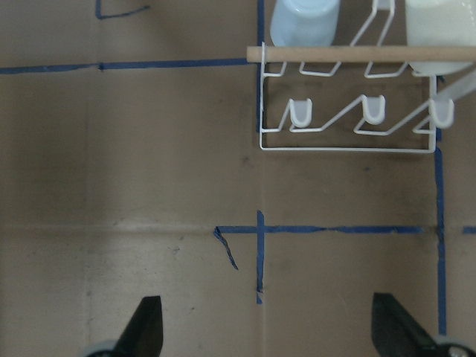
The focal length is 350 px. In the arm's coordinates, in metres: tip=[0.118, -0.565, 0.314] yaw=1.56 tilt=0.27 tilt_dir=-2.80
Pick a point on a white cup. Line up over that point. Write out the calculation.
White cup: pixel (301, 22)
Where the gripper would land: (272, 253)
Gap right in the image: about 0.038 m
Gap up in the image: about 0.232 m
Image right, in the arm's axes = (cos(yaw), sin(yaw)) = (cos(1.56), sin(1.56)) = (0.011, 1.000)
Image up, in the arm's axes = (-sin(yaw), cos(yaw)) = (-1.000, 0.011)
Move = gap right * image right + gap up * image up = 0.038 * (0.011, 1.000) + 0.232 * (-1.000, 0.011) = (-0.232, 0.041) m
Goal = tip + move = (0.118, -0.565) + (-0.232, 0.041) = (-0.114, -0.524) m
Distance to move = sqrt((-0.232)^2 + 0.041^2) = 0.236 m
Lined up before moving (within 0.02 m)? 0.236 >= 0.02, so no
